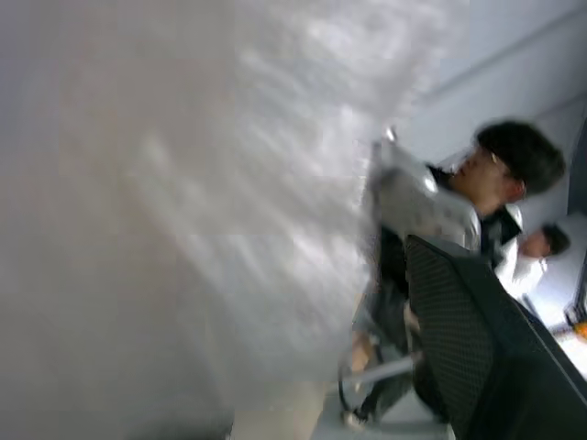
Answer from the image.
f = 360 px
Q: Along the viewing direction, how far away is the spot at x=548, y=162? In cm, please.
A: About 89.6 centimeters
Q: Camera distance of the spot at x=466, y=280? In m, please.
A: About 0.072 meters
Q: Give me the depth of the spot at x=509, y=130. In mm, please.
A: About 915 millimeters
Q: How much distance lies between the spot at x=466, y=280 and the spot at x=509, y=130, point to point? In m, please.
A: About 1.020 meters
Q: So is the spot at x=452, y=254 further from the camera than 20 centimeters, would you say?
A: No
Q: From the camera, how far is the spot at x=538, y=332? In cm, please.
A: About 6.3 centimeters
